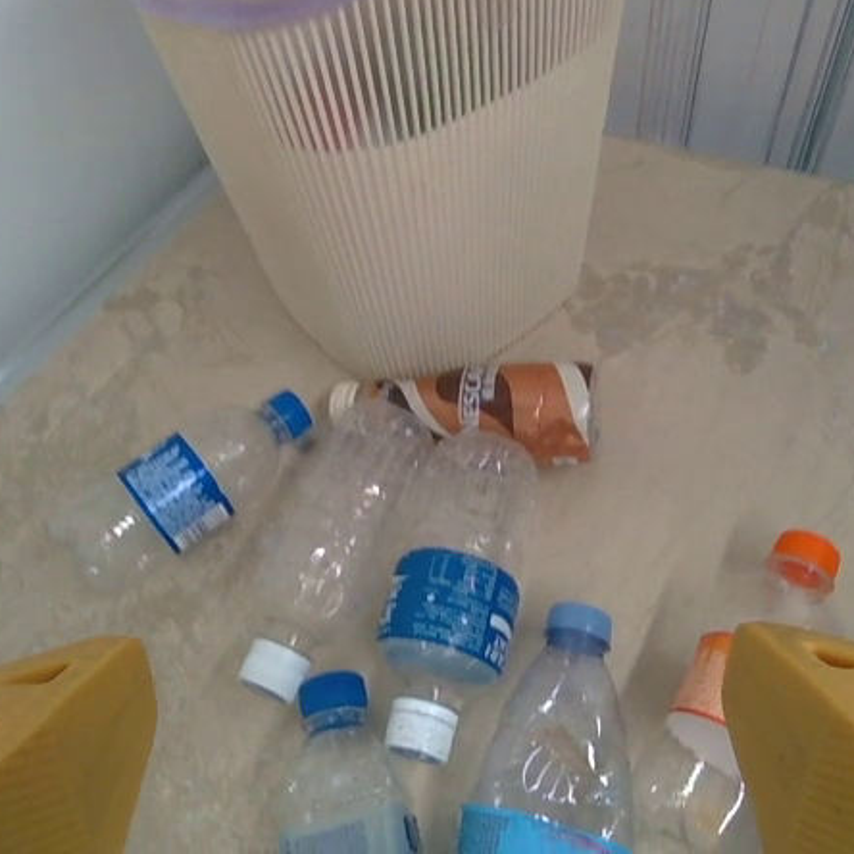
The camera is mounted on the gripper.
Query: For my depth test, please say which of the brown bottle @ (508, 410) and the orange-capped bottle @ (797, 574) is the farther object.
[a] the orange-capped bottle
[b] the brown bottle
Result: [b]
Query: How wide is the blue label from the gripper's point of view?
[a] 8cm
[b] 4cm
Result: [b]
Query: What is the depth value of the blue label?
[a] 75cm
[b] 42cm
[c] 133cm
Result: [b]
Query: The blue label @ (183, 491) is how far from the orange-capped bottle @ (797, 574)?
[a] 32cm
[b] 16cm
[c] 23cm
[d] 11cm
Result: [a]
